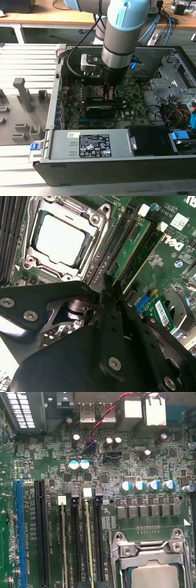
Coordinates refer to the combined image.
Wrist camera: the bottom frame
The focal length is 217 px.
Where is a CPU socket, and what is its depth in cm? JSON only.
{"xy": [153, 579], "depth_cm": 19.0}
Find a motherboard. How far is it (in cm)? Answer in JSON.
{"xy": [36, 467], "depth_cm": 19.1}
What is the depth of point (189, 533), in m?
0.202
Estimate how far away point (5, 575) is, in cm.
13.1
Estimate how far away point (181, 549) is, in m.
0.195
